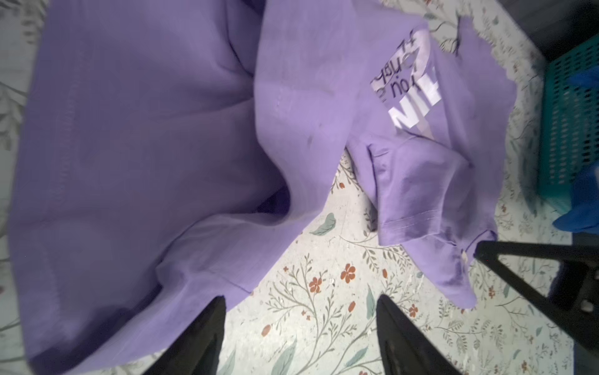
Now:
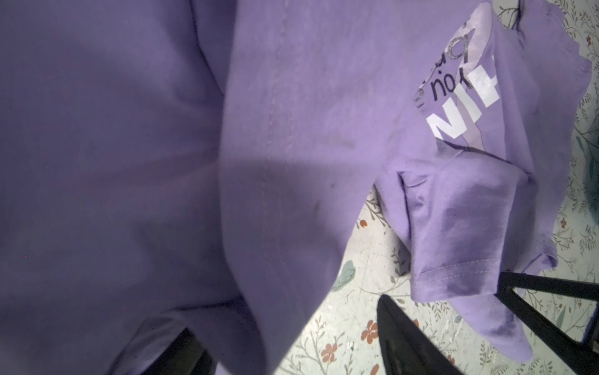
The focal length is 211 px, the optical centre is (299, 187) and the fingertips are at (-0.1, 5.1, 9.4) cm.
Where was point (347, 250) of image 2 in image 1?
[330, 204]
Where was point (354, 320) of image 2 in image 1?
[335, 261]
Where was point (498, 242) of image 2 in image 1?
[440, 198]
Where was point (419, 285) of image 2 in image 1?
[384, 231]
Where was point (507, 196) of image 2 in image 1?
[449, 169]
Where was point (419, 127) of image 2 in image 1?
[381, 113]
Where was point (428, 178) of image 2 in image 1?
[389, 151]
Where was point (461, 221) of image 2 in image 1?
[415, 186]
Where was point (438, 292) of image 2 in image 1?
[398, 237]
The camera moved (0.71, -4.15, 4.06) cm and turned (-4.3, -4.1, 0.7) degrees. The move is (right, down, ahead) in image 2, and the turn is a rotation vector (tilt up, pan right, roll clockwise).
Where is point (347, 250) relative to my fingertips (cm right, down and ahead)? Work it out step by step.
Same point in image 1: (330, 204)
Lens distortion: small
Corrected for the turn = (330, 204) rotated by (4.3, 4.1, -0.7) degrees = (346, 188)
Shift in y = 188 − 250 = -62 px
Pixels from centre = 188 − 187 = 1 px
Depth = (focal length × move down − pixels from centre × move ahead) ÷ shift = (211 × (-4.15) − 1 × 4.06) ÷ (-62) = (-875.65 − 4.06) ÷ (-62) = -879.71 ÷ (-62) = 14.2 cm
Right of the camera ≈ 3.2 cm
Down from the camera ≈ 3.9 cm
Offset = (right, down, depth) − fingertips = (3.2, 3.9, 14.2) − (-0.1, 5.1, 9.4) = (3.3, -1.2, 4.8) cm
Between the fingers? no
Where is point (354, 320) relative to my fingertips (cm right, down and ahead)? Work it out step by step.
Same point in image 1: (335, 261)
Lens distortion: small
Corrected for the turn = (335, 261) rotated by (4.3, 4.1, -0.7) degrees = (351, 244)
Shift in y = 244 − 320 = -76 px
Pixels from centre = 244 − 187 = 57 px
Depth = (focal length × move down − pixels from centre × move ahead) ÷ shift = (211 × (-4.15) − 57 × 4.06) ÷ (-76) = (-875.65 − 231.42) ÷ (-76) = -1107.07 ÷ (-76) = 14.6 cm
Right of the camera ≈ 3.8 cm
Down from the camera ≈ 8.6 cm
Offset = (right, down, depth) − fingertips = (3.8, 8.6, 14.6) − (-0.1, 5.1, 9.4) = (3.9, 3.5, 5.2) cm
Between the fingers? no
